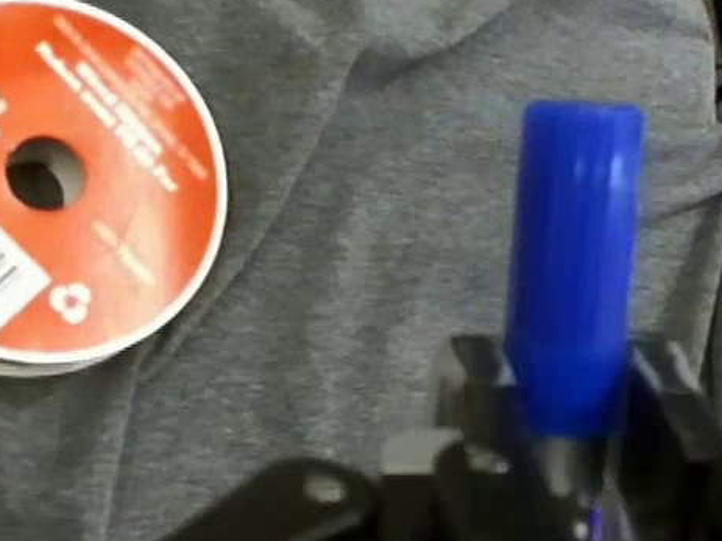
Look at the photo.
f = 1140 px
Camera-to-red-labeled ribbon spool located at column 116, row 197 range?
0.307 metres
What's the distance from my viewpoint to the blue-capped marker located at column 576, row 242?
0.162 metres
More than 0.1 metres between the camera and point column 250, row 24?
yes
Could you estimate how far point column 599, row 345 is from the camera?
0.161 metres
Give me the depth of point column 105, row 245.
0.303 metres
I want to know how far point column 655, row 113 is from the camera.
0.421 metres
